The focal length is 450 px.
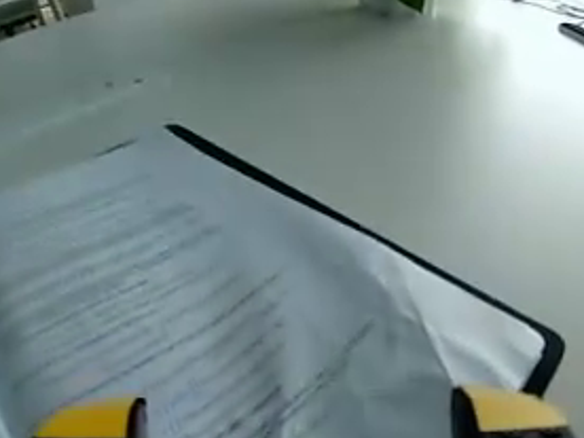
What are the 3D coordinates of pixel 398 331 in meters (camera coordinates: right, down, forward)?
(0.042, 0.045, 0.170)

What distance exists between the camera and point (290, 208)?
24.7 cm

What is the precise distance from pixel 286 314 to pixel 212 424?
0.06m

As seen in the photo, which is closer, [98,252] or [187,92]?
[98,252]

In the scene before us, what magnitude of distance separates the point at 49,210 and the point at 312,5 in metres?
0.65

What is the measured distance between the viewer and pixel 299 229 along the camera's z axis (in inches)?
9.09

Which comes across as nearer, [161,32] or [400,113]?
[400,113]

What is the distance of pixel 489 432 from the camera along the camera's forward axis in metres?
0.08

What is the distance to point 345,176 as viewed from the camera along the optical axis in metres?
0.29

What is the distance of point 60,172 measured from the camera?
0.28m

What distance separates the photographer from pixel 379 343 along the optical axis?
167 mm

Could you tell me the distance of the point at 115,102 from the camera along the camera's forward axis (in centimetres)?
40.6

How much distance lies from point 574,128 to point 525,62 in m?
0.20

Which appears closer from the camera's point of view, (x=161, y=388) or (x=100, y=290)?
(x=161, y=388)

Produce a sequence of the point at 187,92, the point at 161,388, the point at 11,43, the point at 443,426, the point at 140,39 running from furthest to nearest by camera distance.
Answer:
1. the point at 11,43
2. the point at 140,39
3. the point at 187,92
4. the point at 161,388
5. the point at 443,426

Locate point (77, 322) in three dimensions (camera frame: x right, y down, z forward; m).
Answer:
(-0.096, 0.048, 0.181)

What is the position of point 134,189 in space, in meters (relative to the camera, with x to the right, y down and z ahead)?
(-0.099, -0.018, 0.267)

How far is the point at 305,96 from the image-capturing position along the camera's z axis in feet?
1.30

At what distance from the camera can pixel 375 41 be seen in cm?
54.4

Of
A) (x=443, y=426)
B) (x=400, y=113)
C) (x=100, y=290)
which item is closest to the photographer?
(x=443, y=426)

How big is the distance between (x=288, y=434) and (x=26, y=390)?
0.354ft

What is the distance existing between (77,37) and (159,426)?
2.431 feet

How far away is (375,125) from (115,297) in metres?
0.24
